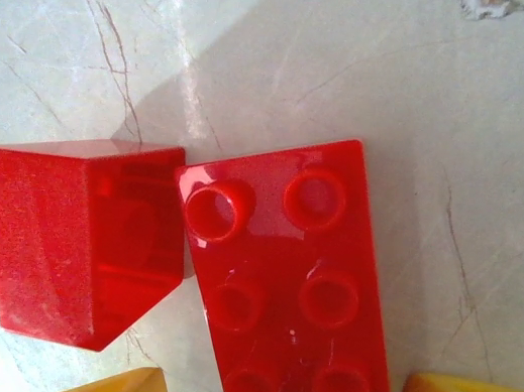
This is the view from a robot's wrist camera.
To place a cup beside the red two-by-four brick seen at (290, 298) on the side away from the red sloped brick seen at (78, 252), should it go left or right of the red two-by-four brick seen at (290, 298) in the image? Right
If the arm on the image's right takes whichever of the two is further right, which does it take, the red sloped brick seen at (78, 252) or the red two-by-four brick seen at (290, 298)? The red two-by-four brick
